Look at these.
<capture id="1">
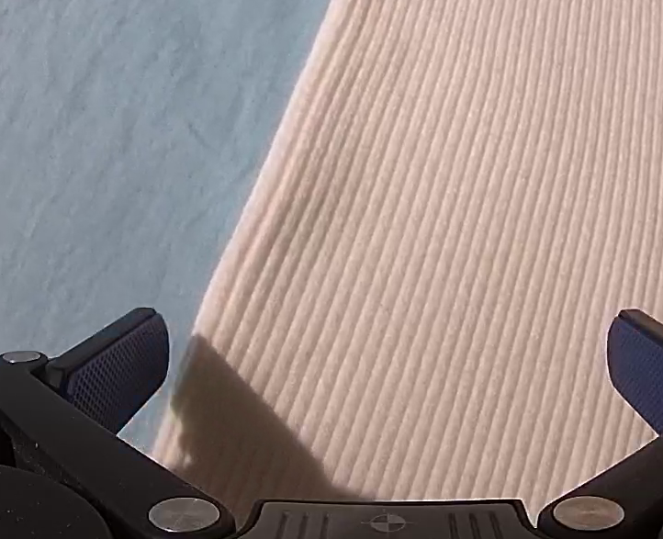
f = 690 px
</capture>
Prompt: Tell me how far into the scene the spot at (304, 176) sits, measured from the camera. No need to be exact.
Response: 18 cm

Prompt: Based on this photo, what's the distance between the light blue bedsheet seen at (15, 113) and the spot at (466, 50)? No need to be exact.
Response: 14 cm

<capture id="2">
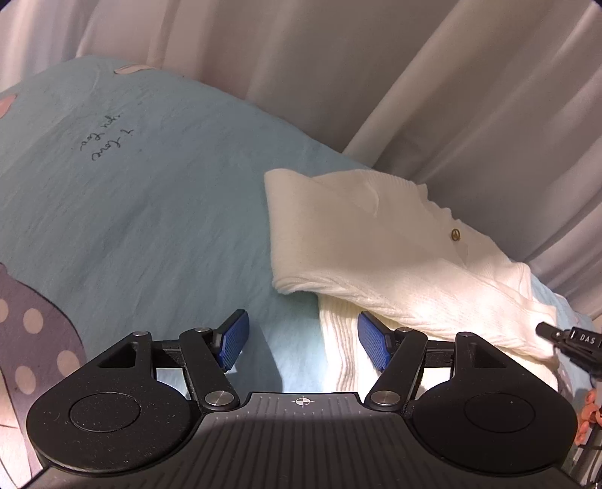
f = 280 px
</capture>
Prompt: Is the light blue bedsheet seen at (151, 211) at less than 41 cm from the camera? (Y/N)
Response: Y

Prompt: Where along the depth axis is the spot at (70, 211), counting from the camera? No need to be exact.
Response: 15 cm

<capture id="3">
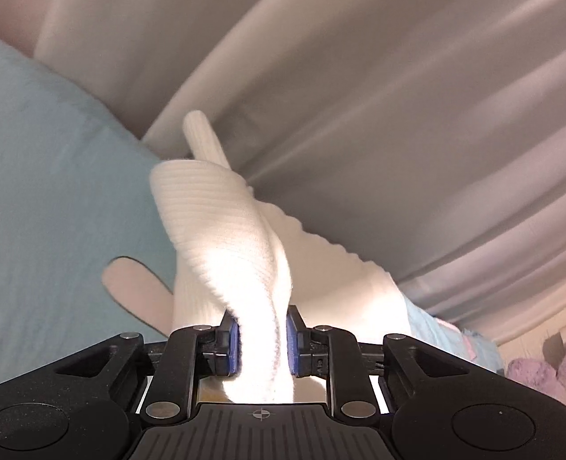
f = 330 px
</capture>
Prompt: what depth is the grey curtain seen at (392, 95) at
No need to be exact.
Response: 32 cm

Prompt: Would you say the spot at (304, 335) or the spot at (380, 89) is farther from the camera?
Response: the spot at (380, 89)

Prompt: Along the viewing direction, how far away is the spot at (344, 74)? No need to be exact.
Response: 30 cm

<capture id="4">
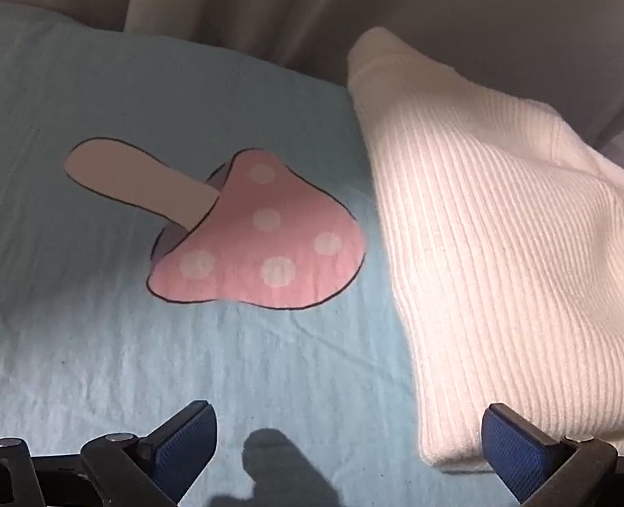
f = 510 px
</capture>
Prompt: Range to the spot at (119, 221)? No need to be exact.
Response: 22 cm

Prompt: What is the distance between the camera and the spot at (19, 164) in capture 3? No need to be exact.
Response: 18 cm

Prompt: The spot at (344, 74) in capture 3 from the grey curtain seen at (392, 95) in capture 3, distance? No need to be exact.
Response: 6 cm

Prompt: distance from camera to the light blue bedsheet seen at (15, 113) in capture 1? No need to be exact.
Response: 17 cm

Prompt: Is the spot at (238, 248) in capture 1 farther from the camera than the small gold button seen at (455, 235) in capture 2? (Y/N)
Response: N

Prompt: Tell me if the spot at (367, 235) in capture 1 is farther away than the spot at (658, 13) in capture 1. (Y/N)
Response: N

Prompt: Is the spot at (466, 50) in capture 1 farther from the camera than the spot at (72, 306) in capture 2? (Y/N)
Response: Y

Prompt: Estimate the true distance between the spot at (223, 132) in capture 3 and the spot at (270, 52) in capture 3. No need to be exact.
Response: 12 cm

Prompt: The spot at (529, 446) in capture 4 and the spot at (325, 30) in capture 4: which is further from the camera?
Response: the spot at (325, 30) in capture 4

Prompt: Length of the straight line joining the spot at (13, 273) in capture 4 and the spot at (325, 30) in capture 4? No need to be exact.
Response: 33 cm

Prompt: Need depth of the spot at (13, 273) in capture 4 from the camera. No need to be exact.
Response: 19 cm

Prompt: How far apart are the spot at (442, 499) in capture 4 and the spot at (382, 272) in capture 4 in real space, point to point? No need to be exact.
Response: 11 cm

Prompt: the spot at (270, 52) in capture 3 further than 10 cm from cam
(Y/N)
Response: Y

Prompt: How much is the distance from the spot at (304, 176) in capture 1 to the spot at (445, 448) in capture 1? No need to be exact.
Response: 8 cm

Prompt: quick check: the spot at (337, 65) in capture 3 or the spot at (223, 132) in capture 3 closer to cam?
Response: the spot at (337, 65) in capture 3

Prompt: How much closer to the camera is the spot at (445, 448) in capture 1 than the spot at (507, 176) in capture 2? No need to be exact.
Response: 21 cm

